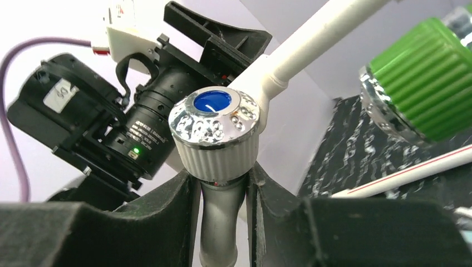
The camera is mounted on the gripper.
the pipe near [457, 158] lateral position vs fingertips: right: 14.7 inches
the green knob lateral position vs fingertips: right: 2.4 inches
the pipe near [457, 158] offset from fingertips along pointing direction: 5.4 inches
